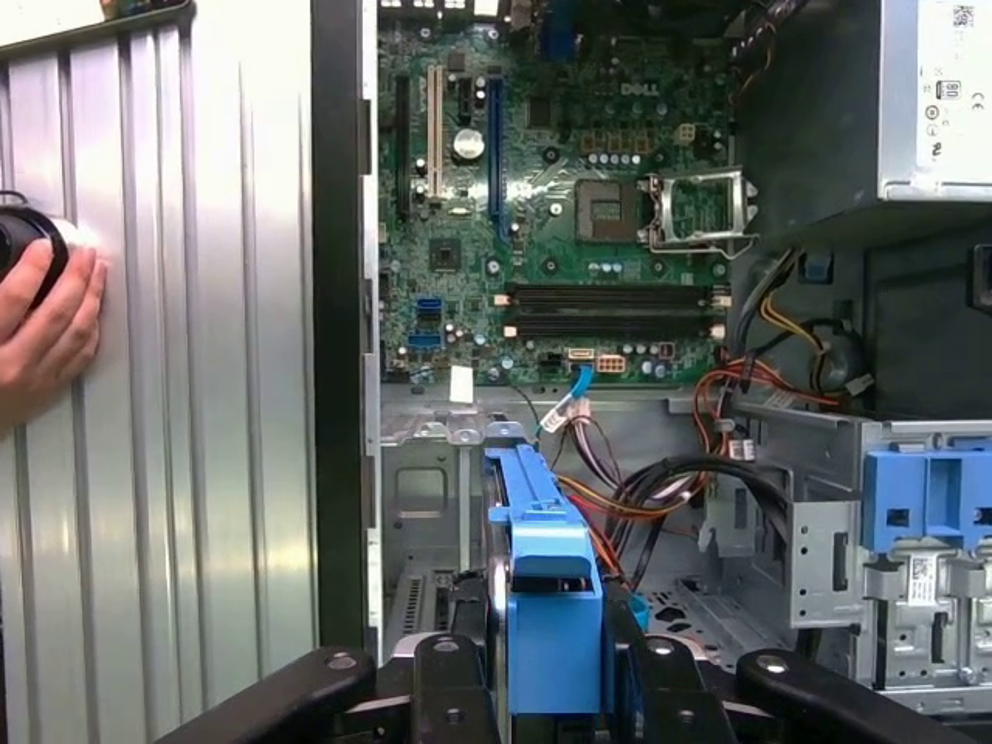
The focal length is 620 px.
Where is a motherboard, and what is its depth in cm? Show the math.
Location: (532, 158)
Edge pixels: (553, 381), (556, 52)
Size in pixels = √((556 - 553)² + (381 - 52)²) = 329 px
Physical size ≈ 22.2 cm
Distance = focal length · physical size / size in pixels = 620 · 22.2 / 329 = 41.8 cm
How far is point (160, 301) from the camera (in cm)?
41.9
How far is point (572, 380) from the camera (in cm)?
42.2
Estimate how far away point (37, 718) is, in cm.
42.2
